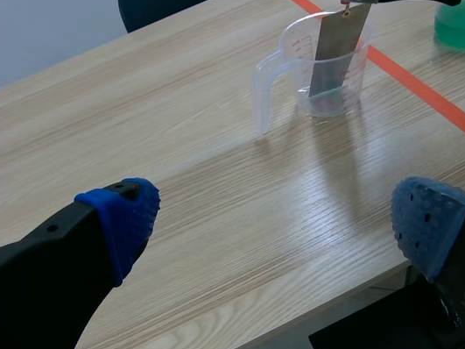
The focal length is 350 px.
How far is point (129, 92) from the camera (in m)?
0.516
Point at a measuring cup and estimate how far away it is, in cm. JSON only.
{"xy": [326, 85], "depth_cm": 35.0}
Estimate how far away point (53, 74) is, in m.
0.605
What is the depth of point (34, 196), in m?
0.420
